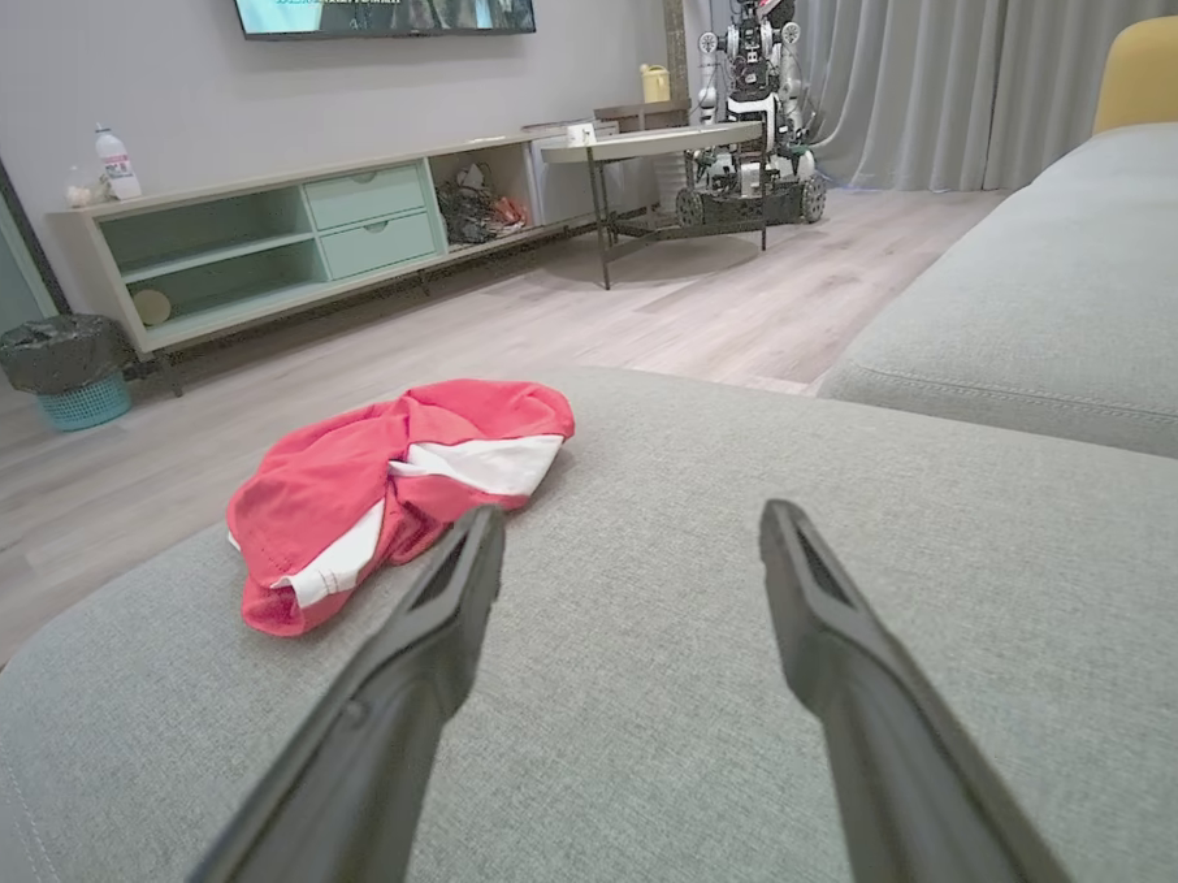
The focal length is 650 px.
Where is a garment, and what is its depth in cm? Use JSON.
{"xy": [363, 484], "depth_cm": 34.7}
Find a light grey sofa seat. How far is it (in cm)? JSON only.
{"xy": [1172, 618], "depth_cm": 23.6}
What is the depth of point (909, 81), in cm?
309.5
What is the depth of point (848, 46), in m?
3.205
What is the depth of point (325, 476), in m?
0.354
